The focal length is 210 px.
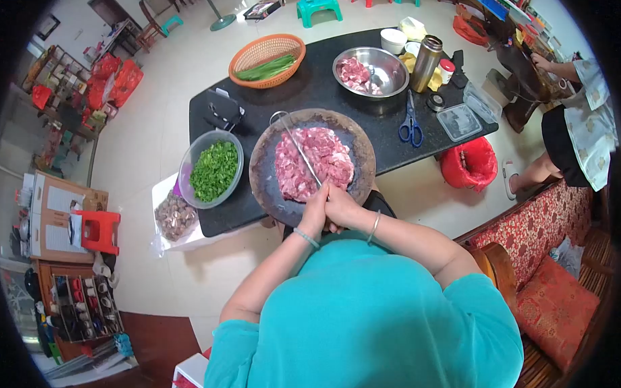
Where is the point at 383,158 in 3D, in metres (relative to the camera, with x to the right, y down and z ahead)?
(0.201, -0.100, 0.545)

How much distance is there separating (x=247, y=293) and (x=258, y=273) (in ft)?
0.142

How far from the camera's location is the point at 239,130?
2.134 ft

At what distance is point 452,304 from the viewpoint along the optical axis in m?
0.171

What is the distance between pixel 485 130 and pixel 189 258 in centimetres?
164.0

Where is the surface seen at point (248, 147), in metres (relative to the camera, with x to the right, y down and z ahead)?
(-0.192, -0.144, 0.611)

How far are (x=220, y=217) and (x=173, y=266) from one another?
987 millimetres

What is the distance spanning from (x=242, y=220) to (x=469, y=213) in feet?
3.468

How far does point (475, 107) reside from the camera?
1.701ft

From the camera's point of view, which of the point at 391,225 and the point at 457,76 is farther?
the point at 457,76

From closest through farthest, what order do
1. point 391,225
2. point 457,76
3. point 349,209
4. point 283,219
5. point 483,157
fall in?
point 391,225, point 349,209, point 283,219, point 457,76, point 483,157

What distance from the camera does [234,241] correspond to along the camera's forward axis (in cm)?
106.6

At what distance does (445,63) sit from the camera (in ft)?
1.623

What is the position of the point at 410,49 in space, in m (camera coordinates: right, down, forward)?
(0.362, -0.522, 0.549)

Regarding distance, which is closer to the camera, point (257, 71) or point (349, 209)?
point (349, 209)

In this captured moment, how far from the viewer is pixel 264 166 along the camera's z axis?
545mm

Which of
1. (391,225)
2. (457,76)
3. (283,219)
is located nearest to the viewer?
(391,225)

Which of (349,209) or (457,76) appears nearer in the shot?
(349,209)

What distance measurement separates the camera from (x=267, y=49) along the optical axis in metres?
0.671

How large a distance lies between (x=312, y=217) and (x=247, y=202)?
27.7 centimetres

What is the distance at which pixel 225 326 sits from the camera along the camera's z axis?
0.253 metres

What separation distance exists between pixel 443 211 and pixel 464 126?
52.3 cm

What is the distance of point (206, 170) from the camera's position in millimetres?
557
